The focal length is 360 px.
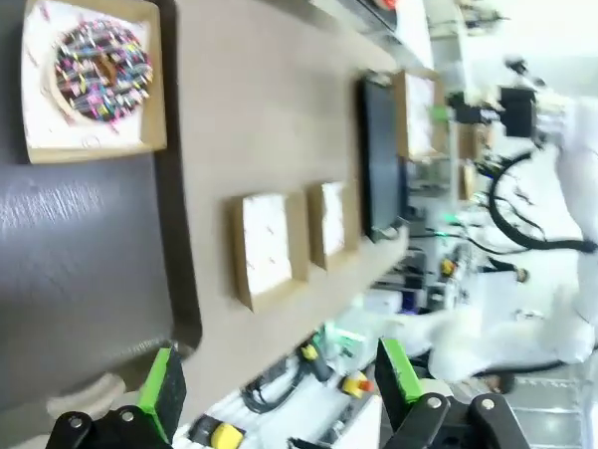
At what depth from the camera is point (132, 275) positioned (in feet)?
1.06

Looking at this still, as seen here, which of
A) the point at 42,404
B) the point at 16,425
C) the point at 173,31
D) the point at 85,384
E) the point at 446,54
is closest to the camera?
the point at 16,425

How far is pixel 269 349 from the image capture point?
0.52 meters

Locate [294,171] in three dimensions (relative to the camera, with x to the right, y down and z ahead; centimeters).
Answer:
(-0.8, -8.4, 56.7)

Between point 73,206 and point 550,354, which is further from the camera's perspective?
point 550,354

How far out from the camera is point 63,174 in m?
0.26

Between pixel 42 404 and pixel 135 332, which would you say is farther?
pixel 135 332

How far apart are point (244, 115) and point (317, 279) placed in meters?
0.32

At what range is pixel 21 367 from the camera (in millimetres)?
219

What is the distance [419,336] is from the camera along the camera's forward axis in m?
0.93

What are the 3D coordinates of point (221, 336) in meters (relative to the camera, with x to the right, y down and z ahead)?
(-0.098, 0.142, 0.433)

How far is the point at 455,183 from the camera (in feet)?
7.98

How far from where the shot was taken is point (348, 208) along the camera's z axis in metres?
0.70

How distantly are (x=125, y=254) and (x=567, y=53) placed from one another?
4658 millimetres

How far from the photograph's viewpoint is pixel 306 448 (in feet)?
2.28

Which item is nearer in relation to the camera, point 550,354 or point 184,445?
point 184,445

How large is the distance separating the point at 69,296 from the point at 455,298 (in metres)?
2.89

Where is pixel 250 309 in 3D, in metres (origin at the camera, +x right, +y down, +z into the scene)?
(-0.061, 0.107, 0.444)

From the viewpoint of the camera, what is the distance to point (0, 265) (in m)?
0.21

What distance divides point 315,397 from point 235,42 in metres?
0.90

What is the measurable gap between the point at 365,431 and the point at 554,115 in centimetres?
117.8

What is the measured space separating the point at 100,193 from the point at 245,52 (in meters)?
0.29

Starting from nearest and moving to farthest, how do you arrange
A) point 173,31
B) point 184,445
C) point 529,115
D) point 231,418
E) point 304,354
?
point 173,31, point 529,115, point 184,445, point 231,418, point 304,354
